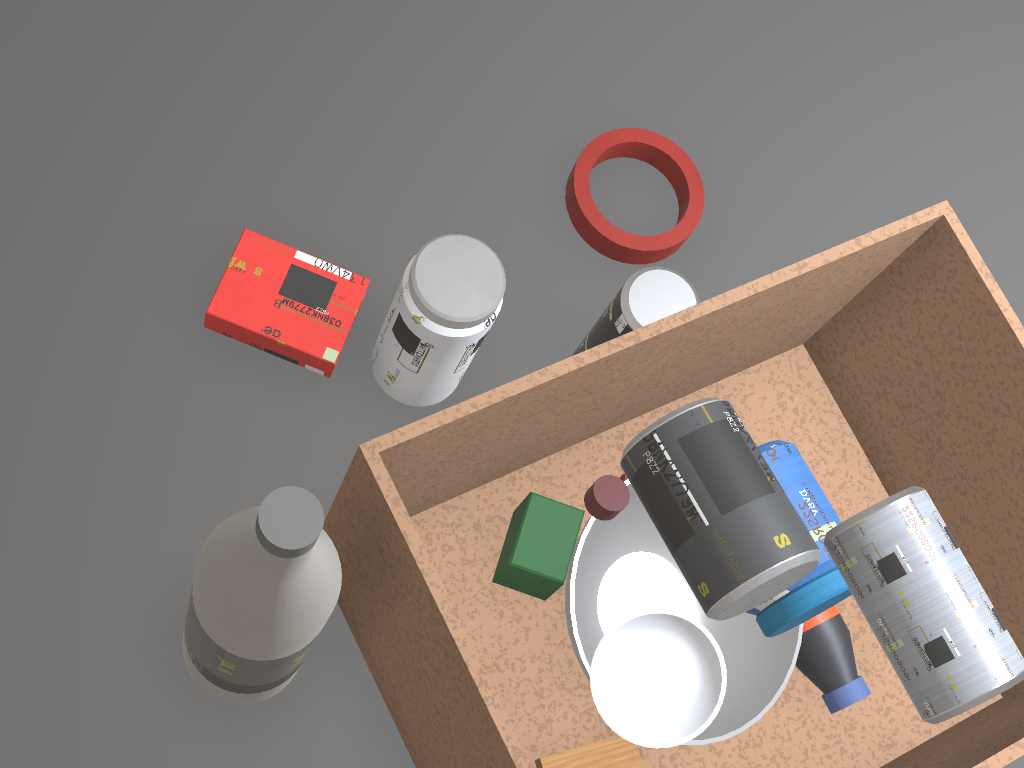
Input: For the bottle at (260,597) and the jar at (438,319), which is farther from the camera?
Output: The jar.
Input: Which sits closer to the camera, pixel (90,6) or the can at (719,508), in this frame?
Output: The can at (719,508).
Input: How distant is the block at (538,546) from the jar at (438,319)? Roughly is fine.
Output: About 17 cm.
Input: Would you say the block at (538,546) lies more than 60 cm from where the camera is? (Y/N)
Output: Y.
